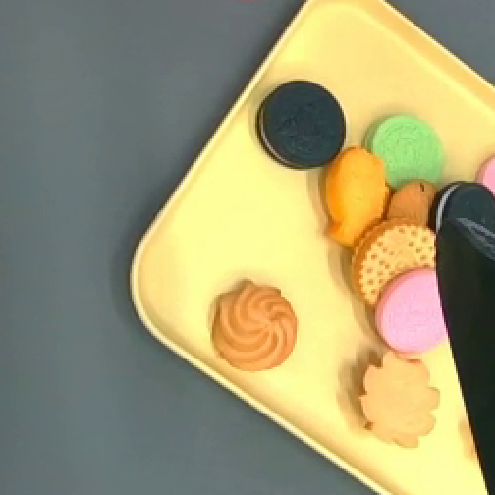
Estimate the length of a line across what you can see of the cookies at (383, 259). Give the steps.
Real span ≈ 4.7 cm
Endpoints: (351, 281), (431, 229)
Span in pixels = √((431 - 351)² + (281 - 229)²) = 95 px
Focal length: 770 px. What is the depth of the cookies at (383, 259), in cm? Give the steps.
Distance = focal length × real span / span in pixels = 770 × 4.7 / 95 = 38.1 cm
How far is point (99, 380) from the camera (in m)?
0.35
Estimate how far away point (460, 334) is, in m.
0.13
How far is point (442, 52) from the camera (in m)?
0.43
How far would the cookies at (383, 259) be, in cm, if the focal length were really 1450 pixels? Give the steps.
Distance = focal length × real span / span in pixels = 1450 × 4.7 / 95 = 71.7 cm
